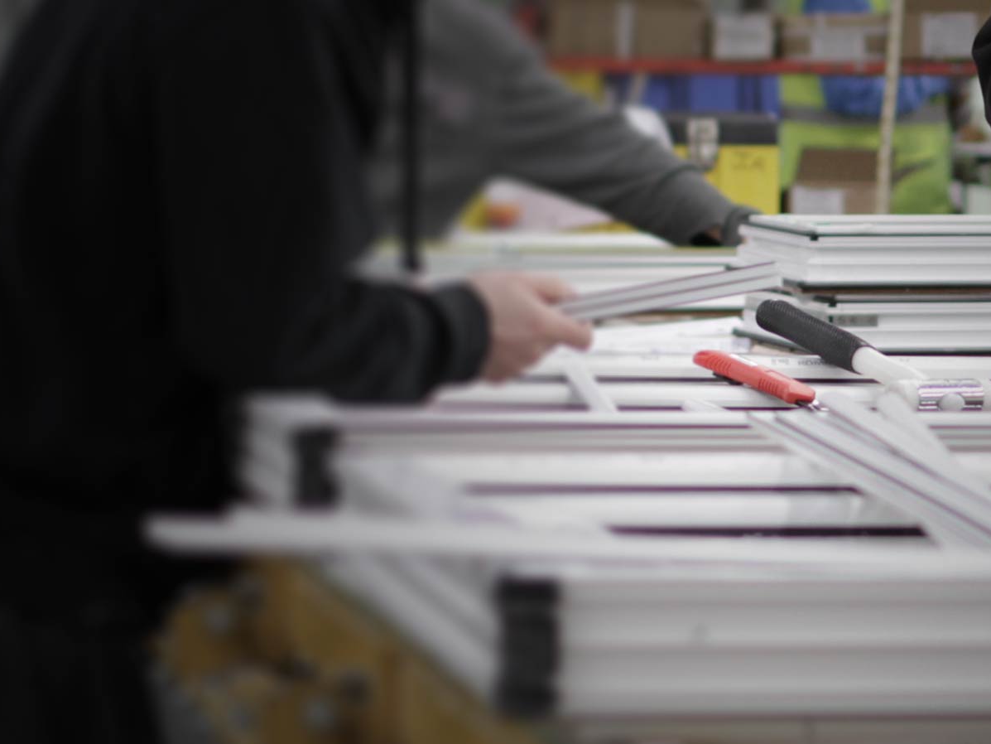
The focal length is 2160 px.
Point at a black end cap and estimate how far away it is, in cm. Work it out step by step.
Pixel: (528, 645)
Endpoints: (528, 579), (528, 716)
Size in pixels = 716 - 579 = 137 px
Actual size ≈ 8.6 cm
Depth = focal length · actual size / size in pixels = 2160 · 8.6 / 137 = 135.6 cm
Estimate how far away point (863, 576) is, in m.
1.43
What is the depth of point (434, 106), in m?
1.37
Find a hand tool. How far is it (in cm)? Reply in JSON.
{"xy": [873, 361], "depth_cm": 201.9}
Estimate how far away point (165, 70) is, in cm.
134.4
